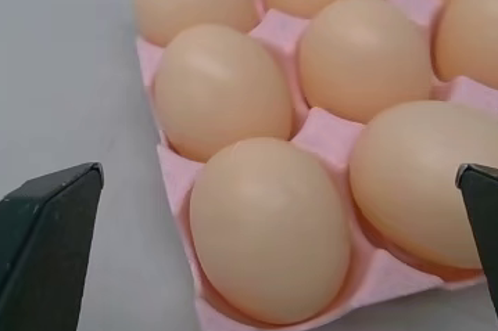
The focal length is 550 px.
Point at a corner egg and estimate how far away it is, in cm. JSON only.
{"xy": [221, 90], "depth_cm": 14.9}
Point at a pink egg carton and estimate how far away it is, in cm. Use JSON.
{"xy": [384, 273], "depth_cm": 12.9}
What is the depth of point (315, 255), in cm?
12.8
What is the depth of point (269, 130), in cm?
15.3
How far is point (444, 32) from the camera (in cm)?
17.0
